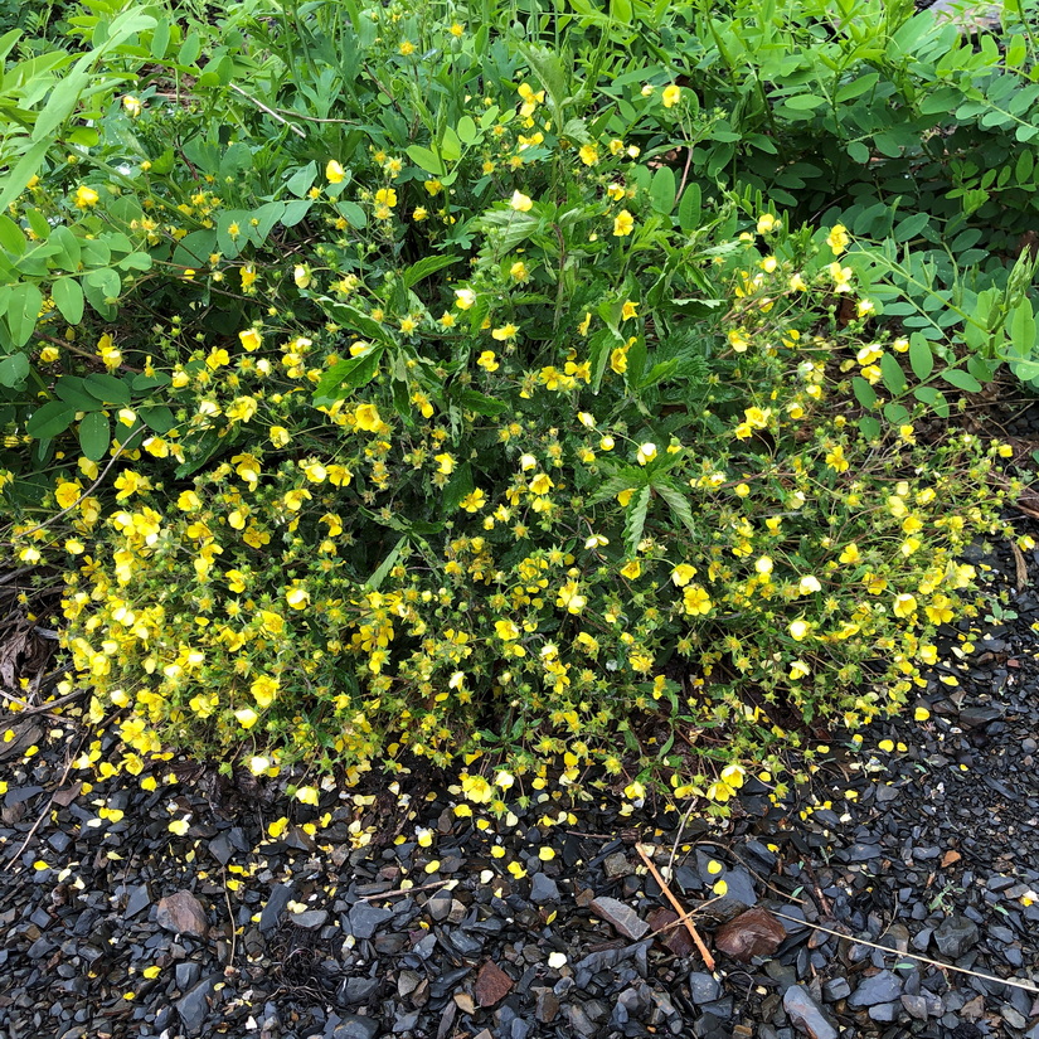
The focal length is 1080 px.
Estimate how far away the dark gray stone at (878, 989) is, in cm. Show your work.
Edge pixels: (848, 997), (901, 985)
Actual span ≈ 2.6 cm
Span in pixels = √((901 - 848)² + (997 - 985)²) = 54 px
Distance = focal length × actual span / span in pixels = 1080 × 2.6 / 54 = 52.0 cm
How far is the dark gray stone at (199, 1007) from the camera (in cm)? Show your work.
Edge pixels: (179, 1017), (220, 976)
Actual span ≈ 2.8 cm
Span in pixels = √((220 - 179)² + (1017 - 976)²) = 58 px
Distance = focal length × actual span / span in pixels = 1080 × 2.8 / 58 = 52.1 cm
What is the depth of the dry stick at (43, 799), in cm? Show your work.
Edge pixels: (59, 737), (15, 866)
Actual span ≈ 7.7 cm
Span in pixels = √((59 - 15)² + (866 - 737)²) = 136 px
Distance = focal length × actual span / span in pixels = 1080 × 7.7 / 136 = 61.1 cm
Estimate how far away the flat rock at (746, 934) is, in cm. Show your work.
Edge pixels: (724, 954), (779, 920)
Actual span ≈ 3.2 cm
Span in pixels = √((779 - 724)² + (954 - 920)²) = 65 px
Distance = focal length × actual span / span in pixels = 1080 × 3.2 / 65 = 53.2 cm
